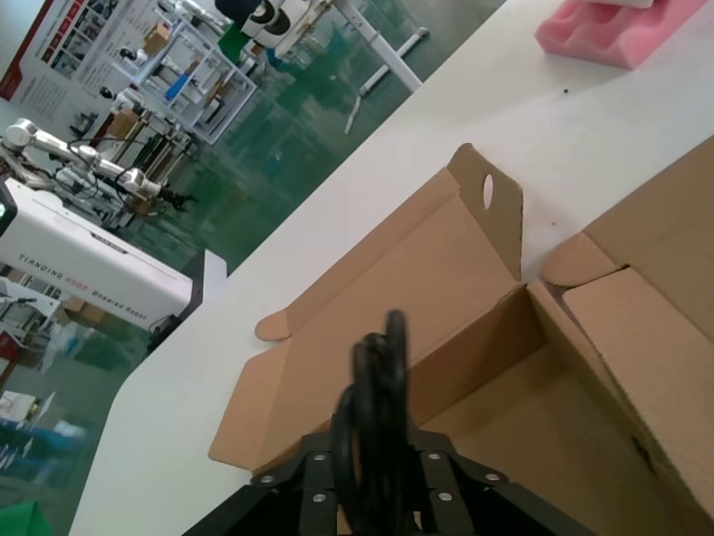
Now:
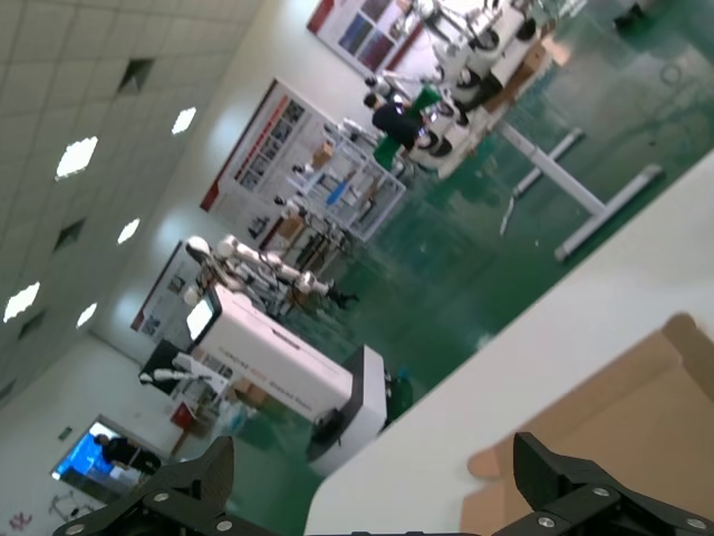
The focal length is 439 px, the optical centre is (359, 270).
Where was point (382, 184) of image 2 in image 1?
[229, 80]
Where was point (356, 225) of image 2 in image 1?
[201, 125]
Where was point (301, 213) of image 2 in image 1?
[137, 110]
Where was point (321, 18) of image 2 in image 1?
out of view
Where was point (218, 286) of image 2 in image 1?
[10, 181]
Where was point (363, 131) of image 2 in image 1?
[206, 15]
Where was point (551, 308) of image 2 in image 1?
[356, 165]
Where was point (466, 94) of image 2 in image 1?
out of view
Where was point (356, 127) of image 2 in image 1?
[198, 10]
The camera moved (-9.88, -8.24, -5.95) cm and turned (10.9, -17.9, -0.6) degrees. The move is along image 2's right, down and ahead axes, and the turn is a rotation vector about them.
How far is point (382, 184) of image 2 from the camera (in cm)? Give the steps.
Same point in image 1: (229, 80)
Lens distortion: small
Corrected for the turn = (229, 80) rotated by (-10.9, 17.9, 0.6) degrees = (375, 178)
Disparity in x = 375 − 382 = -7 px, too small to triangulate
Depth by eye ≈ 638.9 cm
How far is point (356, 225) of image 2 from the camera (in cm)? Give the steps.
Same point in image 1: (201, 125)
Lens distortion: small
Corrected for the turn = (201, 125) rotated by (-10.9, 17.9, 0.6) degrees = (349, 218)
Disparity in x = 349 − 356 = -7 px, too small to triangulate
Depth by eye ≈ 659.2 cm
